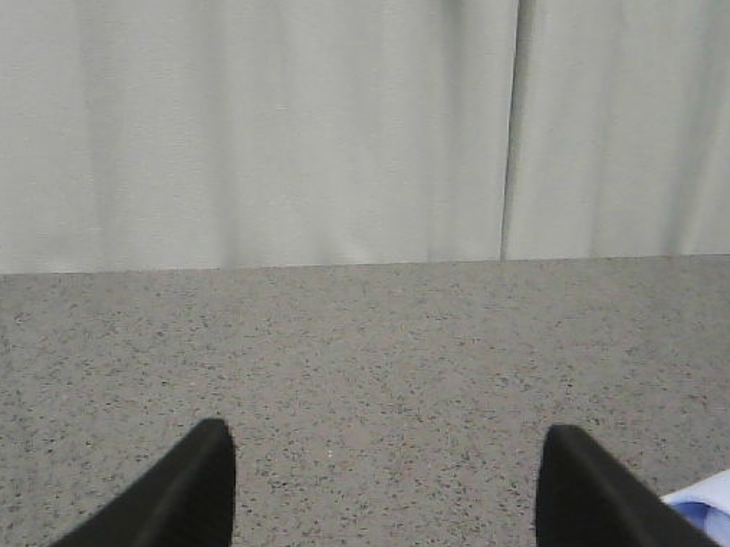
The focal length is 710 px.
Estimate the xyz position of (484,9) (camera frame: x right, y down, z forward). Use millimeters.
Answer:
(98, -216, 576)

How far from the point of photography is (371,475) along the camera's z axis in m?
0.37

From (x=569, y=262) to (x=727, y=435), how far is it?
0.894 ft

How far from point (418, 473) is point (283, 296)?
231 millimetres

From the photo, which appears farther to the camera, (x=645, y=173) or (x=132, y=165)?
(x=645, y=173)

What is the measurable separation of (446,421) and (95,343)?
241 millimetres

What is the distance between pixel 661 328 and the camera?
0.55 meters

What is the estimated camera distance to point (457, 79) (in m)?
0.60

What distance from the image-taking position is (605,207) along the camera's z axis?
0.69m

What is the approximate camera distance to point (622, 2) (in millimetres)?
617

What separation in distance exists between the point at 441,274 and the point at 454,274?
0.038ft

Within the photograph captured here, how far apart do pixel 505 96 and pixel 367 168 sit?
13.4 centimetres

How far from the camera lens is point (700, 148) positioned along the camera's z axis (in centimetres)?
67.4

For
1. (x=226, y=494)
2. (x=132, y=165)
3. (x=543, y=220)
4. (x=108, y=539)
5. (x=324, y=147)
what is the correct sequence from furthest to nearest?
(x=543, y=220) → (x=324, y=147) → (x=132, y=165) → (x=226, y=494) → (x=108, y=539)

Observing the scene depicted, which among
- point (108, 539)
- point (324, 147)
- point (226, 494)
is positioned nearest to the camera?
point (108, 539)

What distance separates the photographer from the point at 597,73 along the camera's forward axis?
61.7 centimetres

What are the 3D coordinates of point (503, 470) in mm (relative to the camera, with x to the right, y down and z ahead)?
(74, 105, 378)

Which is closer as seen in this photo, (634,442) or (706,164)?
(634,442)

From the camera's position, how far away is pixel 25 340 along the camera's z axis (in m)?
0.48

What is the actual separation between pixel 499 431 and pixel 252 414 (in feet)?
0.47

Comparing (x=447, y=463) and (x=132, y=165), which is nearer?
(x=447, y=463)

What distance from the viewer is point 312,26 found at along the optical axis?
1.870 ft

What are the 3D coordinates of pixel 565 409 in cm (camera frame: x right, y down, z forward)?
(12.4, 8.4, 43.4)
